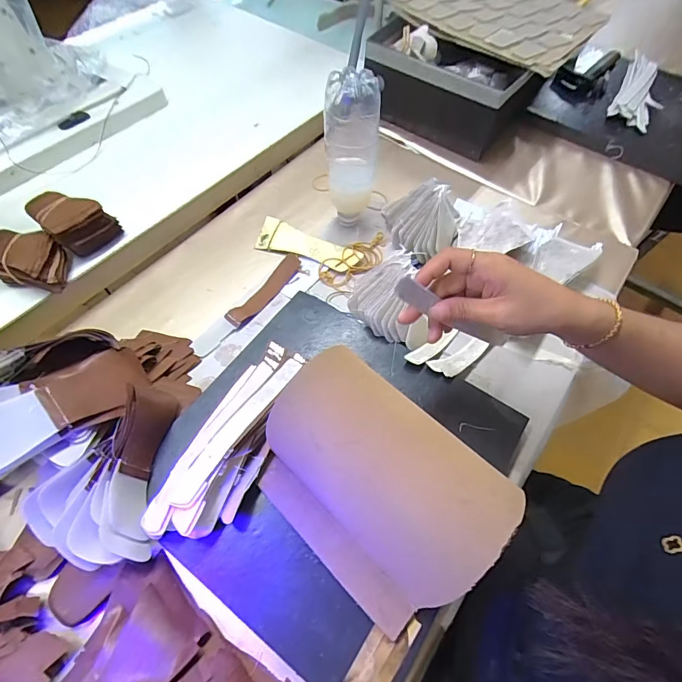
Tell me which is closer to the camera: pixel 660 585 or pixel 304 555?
pixel 660 585

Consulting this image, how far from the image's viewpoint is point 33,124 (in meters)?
0.597

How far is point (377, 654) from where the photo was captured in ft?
1.075

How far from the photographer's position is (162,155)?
1.463m

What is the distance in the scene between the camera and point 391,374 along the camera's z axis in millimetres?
450

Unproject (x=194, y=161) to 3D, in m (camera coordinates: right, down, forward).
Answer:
(-0.546, -0.667, 1.495)

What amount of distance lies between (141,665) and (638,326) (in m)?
0.478

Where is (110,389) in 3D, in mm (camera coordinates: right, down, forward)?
(-229, 49, 400)

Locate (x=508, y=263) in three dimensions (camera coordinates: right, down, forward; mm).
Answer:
(130, -60, 311)

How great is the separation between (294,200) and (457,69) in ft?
1.199

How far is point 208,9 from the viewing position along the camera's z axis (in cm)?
89.1

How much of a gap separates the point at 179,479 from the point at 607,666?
310 mm

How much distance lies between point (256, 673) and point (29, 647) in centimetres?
18.0

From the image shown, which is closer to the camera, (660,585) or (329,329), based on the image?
(660,585)

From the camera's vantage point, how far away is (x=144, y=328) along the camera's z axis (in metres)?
0.498

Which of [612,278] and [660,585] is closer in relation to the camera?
[660,585]

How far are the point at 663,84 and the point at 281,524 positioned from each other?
0.995 metres

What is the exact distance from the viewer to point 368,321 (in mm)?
468

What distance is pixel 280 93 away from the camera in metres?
1.093

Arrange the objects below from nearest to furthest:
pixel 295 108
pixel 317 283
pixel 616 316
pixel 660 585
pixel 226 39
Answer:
pixel 660 585, pixel 616 316, pixel 317 283, pixel 226 39, pixel 295 108

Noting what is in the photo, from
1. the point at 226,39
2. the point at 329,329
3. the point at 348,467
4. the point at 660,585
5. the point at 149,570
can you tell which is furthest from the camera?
the point at 226,39

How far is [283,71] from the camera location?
0.985 meters

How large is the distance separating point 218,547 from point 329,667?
13.3 cm
